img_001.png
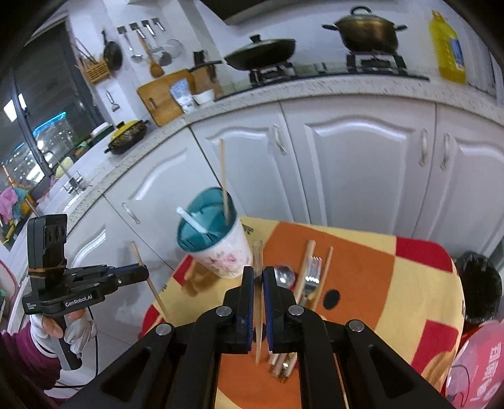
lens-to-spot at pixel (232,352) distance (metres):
0.065
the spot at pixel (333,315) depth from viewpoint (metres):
0.259
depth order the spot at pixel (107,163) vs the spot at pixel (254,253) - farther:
spot at pixel (107,163)
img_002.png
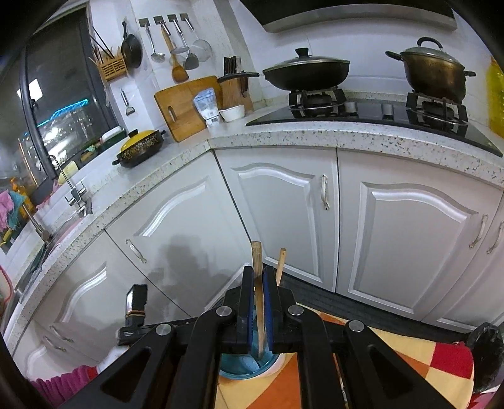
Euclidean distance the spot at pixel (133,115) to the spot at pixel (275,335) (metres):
1.197
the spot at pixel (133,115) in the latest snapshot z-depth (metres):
0.808
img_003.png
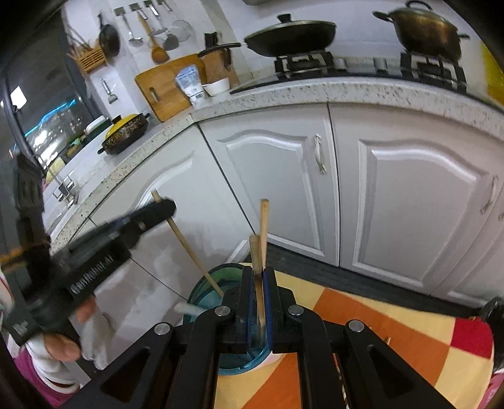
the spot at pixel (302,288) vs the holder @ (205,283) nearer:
holder @ (205,283)
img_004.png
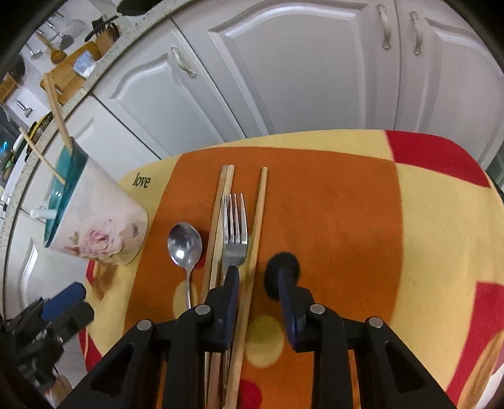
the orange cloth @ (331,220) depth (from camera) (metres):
0.142
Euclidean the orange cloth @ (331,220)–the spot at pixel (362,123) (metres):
0.430
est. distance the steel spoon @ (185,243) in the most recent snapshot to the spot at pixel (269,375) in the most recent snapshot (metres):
0.129
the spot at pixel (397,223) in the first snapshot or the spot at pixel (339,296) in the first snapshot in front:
spot at pixel (339,296) in the first snapshot
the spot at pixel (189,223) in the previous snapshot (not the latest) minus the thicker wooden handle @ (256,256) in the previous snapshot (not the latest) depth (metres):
0.550
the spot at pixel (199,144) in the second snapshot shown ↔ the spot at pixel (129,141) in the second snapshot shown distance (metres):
0.426
